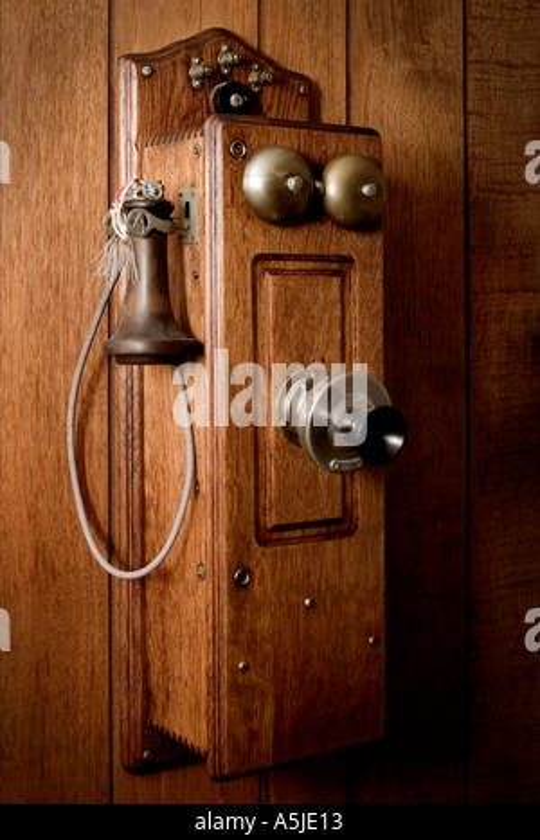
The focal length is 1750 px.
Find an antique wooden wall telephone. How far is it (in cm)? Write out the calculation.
Location: (290, 472)
Edge pixels: (231, 35), (269, 763)
Apparent span = √((269 - 231)² + (763 - 35)²) = 729 px
Physical span ≈ 62.6 cm
Distance from the camera = focal length × physical span / apparent span = 1750 × 62.6 / 729 = 150.3 cm
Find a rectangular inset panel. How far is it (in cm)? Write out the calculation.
Location: (287, 348)
Edge pixels: (297, 535), (301, 258)
Apparent span = √((301 - 297)² + (535 - 258)²) = 277 px
Physical span ≈ 23.8 cm
Distance from the camera = focal length × physical span / apparent span = 1750 × 23.8 / 277 = 150.4 cm
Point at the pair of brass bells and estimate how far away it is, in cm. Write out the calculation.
Location: (299, 187)
Edge pixels: (243, 180), (386, 195)
Apparent span = √((386 - 243)² + (195 - 180)²) = 144 px
Physical span ≈ 12.0 cm
Distance from the camera = focal length × physical span / apparent span = 1750 × 12.0 / 144 = 145.8 cm
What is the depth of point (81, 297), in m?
1.61
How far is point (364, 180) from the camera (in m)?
1.49
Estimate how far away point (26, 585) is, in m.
1.60
